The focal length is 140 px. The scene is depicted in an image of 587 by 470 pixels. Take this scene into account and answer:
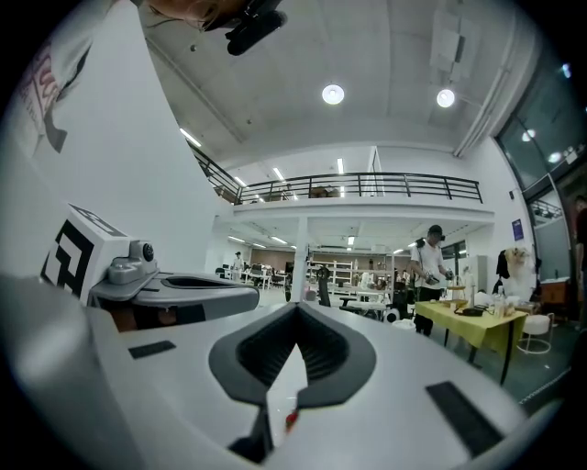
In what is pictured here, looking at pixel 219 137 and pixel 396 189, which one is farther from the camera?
pixel 219 137

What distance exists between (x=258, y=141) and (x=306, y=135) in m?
2.06

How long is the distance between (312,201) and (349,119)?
3331 mm

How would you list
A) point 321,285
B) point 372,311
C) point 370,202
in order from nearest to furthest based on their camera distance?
point 321,285 < point 372,311 < point 370,202

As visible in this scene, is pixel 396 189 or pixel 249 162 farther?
pixel 249 162

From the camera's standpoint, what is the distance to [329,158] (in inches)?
220.97

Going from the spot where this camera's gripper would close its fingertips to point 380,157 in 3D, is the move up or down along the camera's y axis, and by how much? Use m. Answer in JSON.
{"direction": "up", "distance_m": 2.549}

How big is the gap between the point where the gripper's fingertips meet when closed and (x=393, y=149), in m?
5.61

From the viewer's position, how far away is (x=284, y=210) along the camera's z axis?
3846 mm

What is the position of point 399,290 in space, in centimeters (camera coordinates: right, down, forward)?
(234.7, 125.4, 260.5)

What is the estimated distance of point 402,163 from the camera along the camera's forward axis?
133.99 inches

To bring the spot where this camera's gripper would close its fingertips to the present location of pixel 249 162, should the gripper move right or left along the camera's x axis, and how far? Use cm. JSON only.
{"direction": "left", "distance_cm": 192.5}

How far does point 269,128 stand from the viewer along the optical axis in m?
4.75

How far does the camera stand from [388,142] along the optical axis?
11.668ft

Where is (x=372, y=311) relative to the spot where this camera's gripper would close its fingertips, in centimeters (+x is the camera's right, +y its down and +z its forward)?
(162.2, 155.4, 238.5)

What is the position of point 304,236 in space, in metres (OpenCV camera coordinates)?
(0.199, 0.025, 3.461)

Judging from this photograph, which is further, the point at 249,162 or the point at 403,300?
the point at 249,162

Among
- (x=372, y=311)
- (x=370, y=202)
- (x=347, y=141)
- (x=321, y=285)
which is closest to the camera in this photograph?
(x=321, y=285)

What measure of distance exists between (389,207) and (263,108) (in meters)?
5.30

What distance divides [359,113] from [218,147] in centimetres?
617.9

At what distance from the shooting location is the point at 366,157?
16.707ft

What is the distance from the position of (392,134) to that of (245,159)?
5639 mm

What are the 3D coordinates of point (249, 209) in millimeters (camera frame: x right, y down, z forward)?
(-1456, -809, 4210)

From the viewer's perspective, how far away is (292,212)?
3.76 m

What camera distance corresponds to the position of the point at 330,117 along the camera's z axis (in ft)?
12.85

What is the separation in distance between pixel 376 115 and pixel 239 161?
5.55 metres

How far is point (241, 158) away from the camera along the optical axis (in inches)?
210.09
